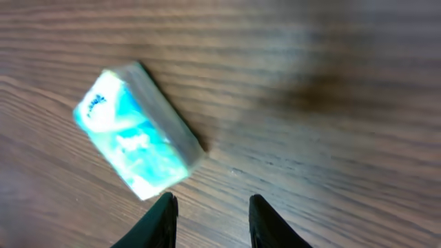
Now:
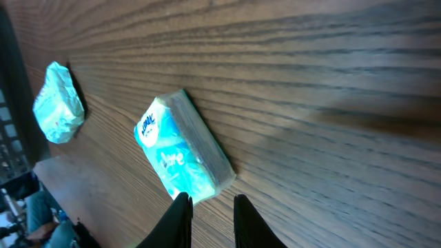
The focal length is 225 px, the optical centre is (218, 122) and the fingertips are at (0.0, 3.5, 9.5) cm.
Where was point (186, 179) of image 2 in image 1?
[152, 164]
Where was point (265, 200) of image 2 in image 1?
[237, 176]
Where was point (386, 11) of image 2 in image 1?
out of view
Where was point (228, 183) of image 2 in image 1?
[197, 164]
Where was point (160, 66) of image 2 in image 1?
[105, 34]
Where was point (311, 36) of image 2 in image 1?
out of view
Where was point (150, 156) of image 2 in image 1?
[100, 142]
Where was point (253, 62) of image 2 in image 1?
[224, 26]
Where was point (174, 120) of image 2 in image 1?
[133, 96]
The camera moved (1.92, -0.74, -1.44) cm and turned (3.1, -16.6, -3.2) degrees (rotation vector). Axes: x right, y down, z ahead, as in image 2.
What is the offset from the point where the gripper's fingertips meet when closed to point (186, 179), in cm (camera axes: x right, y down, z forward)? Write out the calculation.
Match in image 1: (152, 164)
Lens distortion: small
Corrected for the turn = (152, 164) rotated by (-3.1, 16.6, 3.2) degrees = (216, 173)
Shift in x = 216 - 186 = 30 px
Pixels from centre = 216 - 218 = -2 px
Depth = (focal length · move right - pixels from centre · move ahead) / shift = (225 · 1.92 - (-2) · (-1.44)) / 30 = (432 - 2.88) / 30 = 429.12 / 30 = 14.3 cm
Right of the camera = (x - centre x) · depth / focal length = (186 - 218) · 14.3 / 225 = -2.0 cm
Down from the camera = (y - centre y) · depth / focal length = (179 - 122) · 14.3 / 225 = 3.6 cm
Offset = (right, down, depth) - fingertips = (-2.0, 3.6, 14.3) - (0.0, 3.5, 9.5) = (-2.0, 0.1, 4.8) cm
Is that point where the fingertips would close? no
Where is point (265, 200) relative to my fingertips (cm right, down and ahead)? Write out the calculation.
Match in image 1: (237, 176)
Lens distortion: small
Corrected for the turn = (237, 176) rotated by (-3.1, 16.6, 3.2) degrees = (303, 196)
Shift in x = 303 - 265 = 38 px
Pixels from centre = 303 - 218 = 85 px
Depth = (focal length · move right - pixels from centre · move ahead) / shift = (225 · 1.92 - 85 · (-1.44)) / 38 = (432 - (-122.4)) / 38 = 554.4 / 38 = 14.6 cm
Right of the camera = (x - centre x) · depth / focal length = (265 - 218) · 14.6 / 225 = 3.0 cm
Down from the camera = (y - centre y) · depth / focal length = (200 - 122) · 14.6 / 225 = 5.1 cm
Offset = (right, down, depth) - fingertips = (3.0, 5.1, 14.6) - (0.0, 3.5, 9.5) = (3.0, 1.6, 5.1) cm
Is that point where the fingertips would close? no
